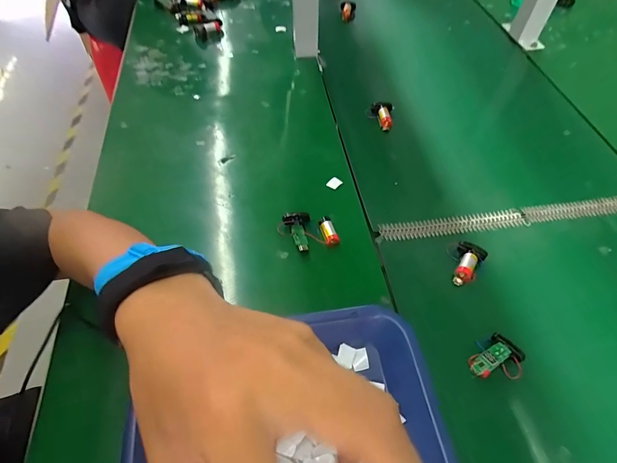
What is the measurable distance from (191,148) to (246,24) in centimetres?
39.8

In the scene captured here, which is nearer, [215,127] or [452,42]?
[215,127]

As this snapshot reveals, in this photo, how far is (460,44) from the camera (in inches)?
31.53

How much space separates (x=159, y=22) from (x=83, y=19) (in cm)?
39.5

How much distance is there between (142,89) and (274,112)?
219 mm

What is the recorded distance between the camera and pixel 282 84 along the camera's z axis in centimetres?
62.7

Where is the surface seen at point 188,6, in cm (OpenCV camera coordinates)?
(-23.5, -44.1, 70.8)

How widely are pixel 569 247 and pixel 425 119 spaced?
1.712 ft

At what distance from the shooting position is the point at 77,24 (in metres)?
1.025

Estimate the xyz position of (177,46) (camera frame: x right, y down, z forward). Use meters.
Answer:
(-0.238, -0.337, 0.658)

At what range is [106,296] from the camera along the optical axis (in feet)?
0.659

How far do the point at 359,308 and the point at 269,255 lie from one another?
128mm

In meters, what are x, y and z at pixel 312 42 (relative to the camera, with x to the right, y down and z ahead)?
(0.008, -0.335, 0.639)

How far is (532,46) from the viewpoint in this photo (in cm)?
70.4

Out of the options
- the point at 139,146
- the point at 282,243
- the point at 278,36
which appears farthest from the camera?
the point at 278,36

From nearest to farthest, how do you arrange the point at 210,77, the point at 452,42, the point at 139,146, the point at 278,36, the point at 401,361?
the point at 401,361, the point at 139,146, the point at 210,77, the point at 278,36, the point at 452,42

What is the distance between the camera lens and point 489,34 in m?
0.766

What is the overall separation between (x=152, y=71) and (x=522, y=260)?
0.635 meters

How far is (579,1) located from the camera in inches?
30.81

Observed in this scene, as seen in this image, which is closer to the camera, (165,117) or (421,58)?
(165,117)

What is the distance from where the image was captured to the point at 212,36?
0.702m

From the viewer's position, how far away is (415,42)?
0.868m

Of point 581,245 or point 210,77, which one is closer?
point 581,245
